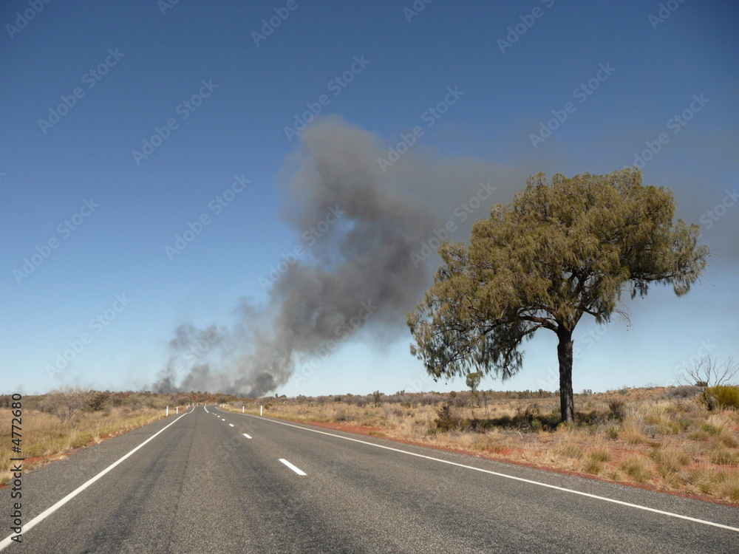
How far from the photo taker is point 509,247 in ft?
60.2

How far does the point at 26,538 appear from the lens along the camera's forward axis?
4.82 meters

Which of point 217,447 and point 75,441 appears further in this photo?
point 75,441

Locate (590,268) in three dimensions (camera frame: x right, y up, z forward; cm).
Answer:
(842, 32, 1709)

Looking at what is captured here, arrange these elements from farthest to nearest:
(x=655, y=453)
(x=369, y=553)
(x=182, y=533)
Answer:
(x=655, y=453) → (x=182, y=533) → (x=369, y=553)

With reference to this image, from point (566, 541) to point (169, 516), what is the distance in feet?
15.2

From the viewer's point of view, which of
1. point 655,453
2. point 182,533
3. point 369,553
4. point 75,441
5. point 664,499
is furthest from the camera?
point 75,441

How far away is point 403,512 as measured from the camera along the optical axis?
18.7ft

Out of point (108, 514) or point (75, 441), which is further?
point (75, 441)

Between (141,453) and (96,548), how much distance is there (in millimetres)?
9134

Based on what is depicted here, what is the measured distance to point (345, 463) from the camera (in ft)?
32.9

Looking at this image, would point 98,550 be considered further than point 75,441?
No

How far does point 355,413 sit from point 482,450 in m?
21.4

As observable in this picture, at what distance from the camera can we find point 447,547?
14.3ft

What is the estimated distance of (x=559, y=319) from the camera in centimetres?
1748

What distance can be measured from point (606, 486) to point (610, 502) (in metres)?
1.70

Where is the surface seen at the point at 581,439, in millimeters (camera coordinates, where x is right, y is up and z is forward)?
(7323, -5610, 15484)

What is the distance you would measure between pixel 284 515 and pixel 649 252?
1701 cm

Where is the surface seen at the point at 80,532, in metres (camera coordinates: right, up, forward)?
(-3.25, -2.87, 5.03)

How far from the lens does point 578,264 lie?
16.9m

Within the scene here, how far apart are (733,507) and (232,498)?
7.52m

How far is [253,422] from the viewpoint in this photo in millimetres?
27875

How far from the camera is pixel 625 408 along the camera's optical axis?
21031mm
